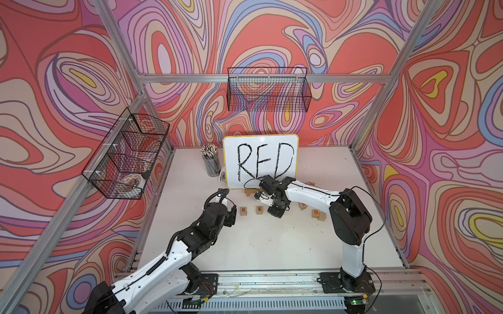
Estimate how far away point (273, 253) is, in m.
0.826
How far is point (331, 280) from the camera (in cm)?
75.0
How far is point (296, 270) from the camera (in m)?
0.793
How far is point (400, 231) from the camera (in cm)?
87.4
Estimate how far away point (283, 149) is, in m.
0.889
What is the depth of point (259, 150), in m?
0.891
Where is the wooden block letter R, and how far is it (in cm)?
(243, 211), 91.8 cm
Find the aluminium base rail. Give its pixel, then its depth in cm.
(202, 291), 72.9 cm
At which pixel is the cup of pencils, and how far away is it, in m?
(209, 152), 0.947 m
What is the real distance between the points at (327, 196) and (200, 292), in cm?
59.7
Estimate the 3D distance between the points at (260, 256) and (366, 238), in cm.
43.9
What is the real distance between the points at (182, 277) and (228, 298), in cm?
21.8
